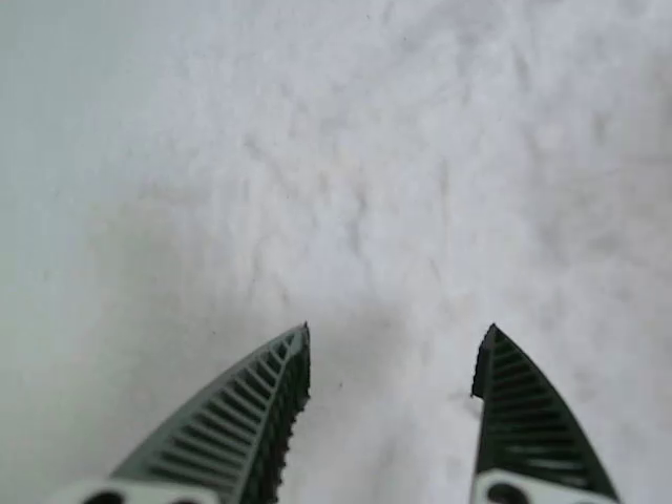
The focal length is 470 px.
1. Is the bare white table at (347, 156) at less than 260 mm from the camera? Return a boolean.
true
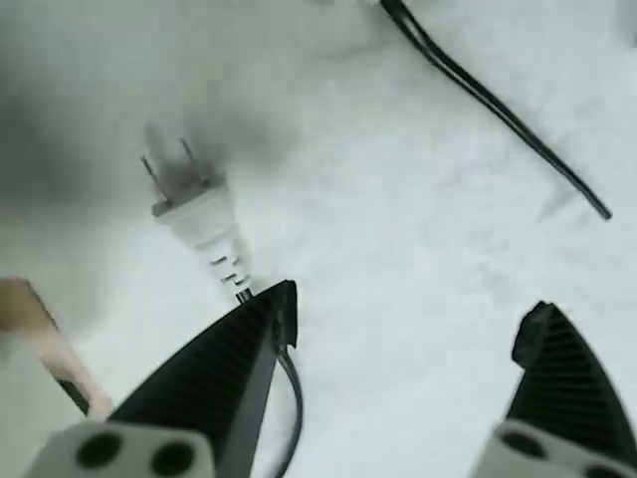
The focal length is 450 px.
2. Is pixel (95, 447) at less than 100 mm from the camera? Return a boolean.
true
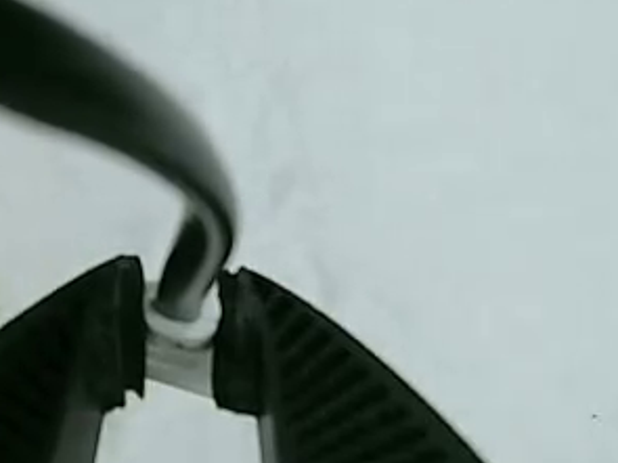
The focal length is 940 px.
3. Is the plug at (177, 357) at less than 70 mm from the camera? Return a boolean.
false
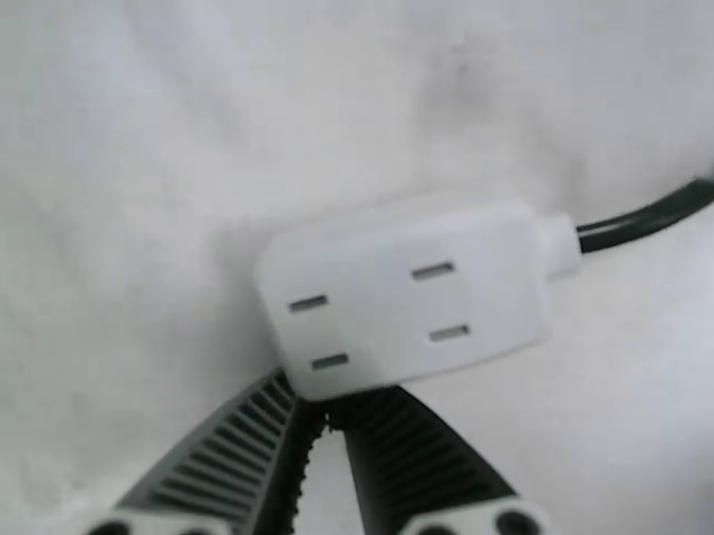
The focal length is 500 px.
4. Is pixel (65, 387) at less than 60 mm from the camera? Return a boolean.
false
